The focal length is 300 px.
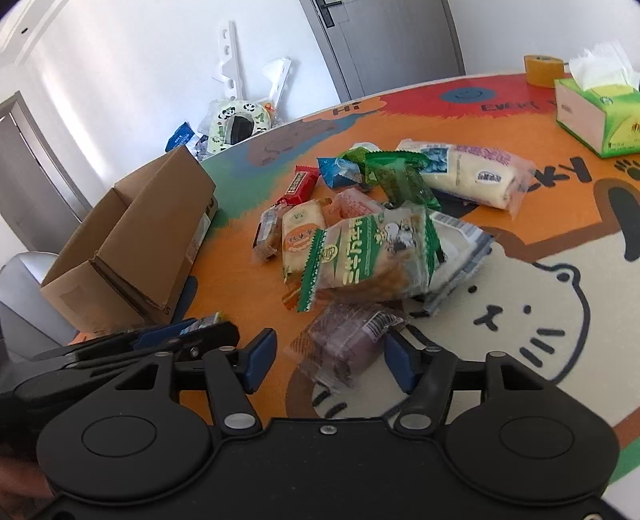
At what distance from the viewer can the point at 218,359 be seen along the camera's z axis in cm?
8.8

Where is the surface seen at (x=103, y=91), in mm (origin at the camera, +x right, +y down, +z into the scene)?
(-1722, -1313, 1486)

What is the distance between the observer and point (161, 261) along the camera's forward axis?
0.235 m

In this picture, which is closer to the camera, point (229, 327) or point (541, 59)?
point (229, 327)

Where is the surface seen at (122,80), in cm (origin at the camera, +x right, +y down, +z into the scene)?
(-149.9, -133.1, 145.9)

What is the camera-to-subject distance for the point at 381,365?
15.7cm

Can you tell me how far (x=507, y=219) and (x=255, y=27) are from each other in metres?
1.898

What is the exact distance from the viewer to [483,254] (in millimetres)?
164

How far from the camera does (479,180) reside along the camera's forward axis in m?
0.195

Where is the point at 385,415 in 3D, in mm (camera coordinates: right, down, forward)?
(29, 77, 137)

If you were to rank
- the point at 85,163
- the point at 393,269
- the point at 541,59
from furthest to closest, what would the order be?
1. the point at 85,163
2. the point at 541,59
3. the point at 393,269

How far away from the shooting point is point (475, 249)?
6.38 inches

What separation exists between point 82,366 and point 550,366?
0.781 ft

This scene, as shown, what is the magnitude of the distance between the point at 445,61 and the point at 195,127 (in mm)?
1748

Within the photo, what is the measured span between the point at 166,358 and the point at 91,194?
2.995 metres

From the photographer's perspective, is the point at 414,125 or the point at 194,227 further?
the point at 414,125

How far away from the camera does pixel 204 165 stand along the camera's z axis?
1.842 feet

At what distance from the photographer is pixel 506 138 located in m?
0.266

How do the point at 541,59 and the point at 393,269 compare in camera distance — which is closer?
the point at 393,269

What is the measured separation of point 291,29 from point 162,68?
0.909 m

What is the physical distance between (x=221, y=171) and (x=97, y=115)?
2270mm

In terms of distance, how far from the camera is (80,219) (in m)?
2.060

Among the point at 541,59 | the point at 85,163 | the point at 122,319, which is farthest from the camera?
the point at 85,163
